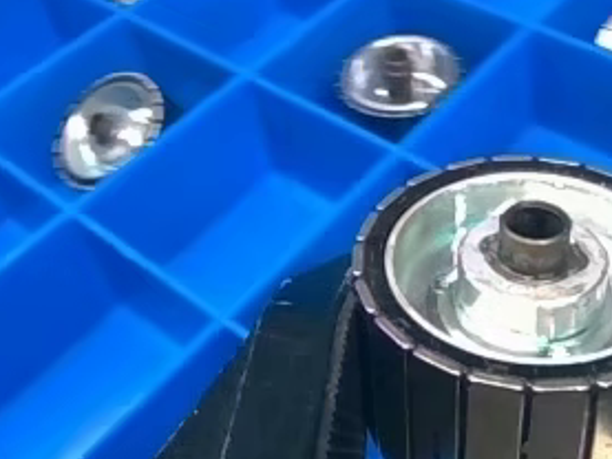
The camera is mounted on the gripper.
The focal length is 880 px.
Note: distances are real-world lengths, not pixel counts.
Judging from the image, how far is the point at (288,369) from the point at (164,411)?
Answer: Roughly 10.7 centimetres
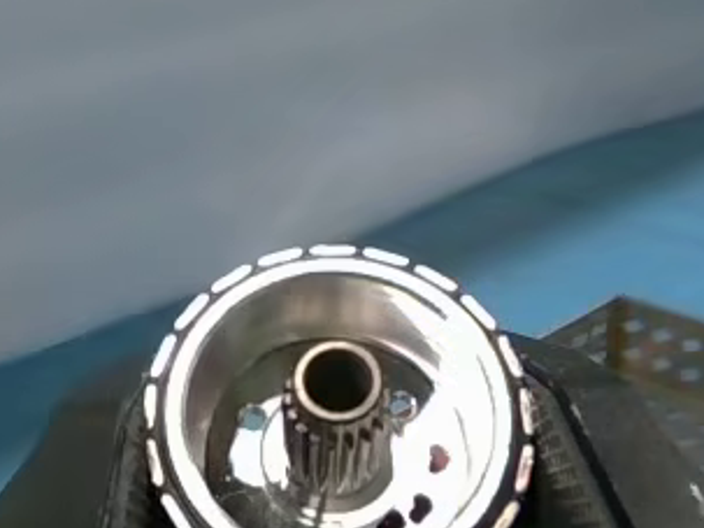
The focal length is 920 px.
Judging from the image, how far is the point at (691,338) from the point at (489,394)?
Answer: Roughly 40.7 centimetres
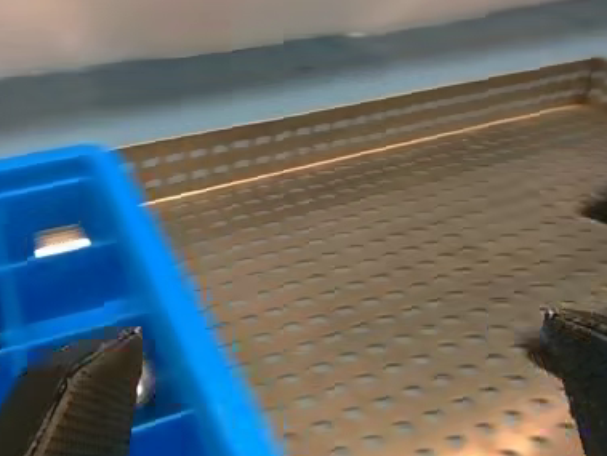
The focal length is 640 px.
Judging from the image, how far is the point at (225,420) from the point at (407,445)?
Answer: Roughly 11.3 centimetres
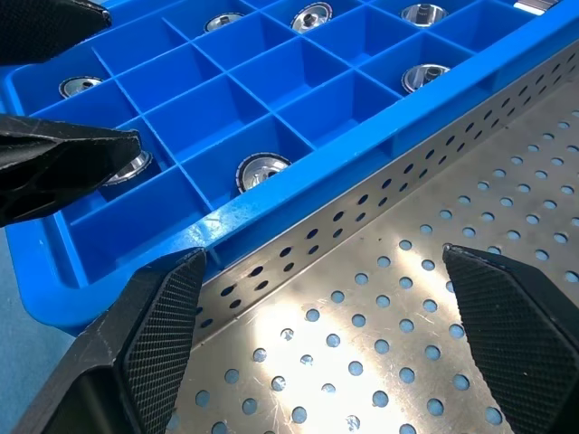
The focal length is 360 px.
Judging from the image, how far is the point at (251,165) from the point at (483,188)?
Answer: Roughly 15.2 centimetres
